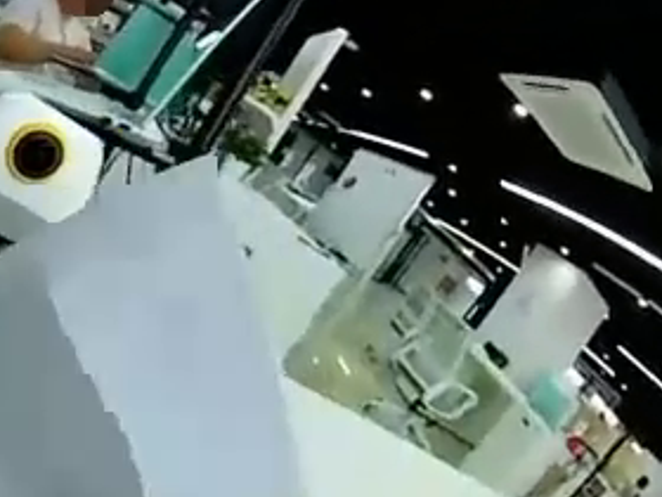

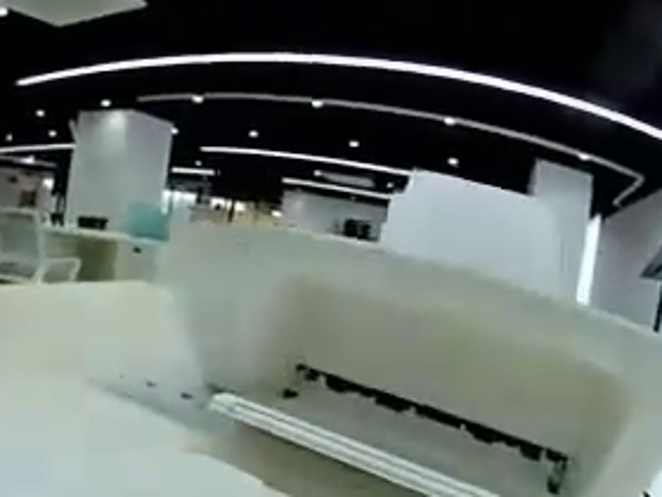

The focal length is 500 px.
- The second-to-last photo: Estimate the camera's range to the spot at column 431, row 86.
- around 4.87m
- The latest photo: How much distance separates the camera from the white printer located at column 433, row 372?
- around 0.36m
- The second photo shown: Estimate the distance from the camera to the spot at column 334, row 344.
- around 0.38m
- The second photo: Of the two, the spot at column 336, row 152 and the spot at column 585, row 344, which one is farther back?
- the spot at column 336, row 152
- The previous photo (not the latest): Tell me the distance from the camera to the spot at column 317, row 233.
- around 2.97m
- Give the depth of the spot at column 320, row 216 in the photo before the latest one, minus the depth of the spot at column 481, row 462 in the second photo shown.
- 2.73m
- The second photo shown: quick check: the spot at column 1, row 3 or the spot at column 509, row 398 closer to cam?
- the spot at column 509, row 398
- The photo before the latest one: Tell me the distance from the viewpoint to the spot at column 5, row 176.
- around 0.18m
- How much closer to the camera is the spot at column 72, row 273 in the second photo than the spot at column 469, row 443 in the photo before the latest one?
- 0.54m
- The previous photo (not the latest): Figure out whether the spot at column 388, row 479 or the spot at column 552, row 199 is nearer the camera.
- the spot at column 388, row 479
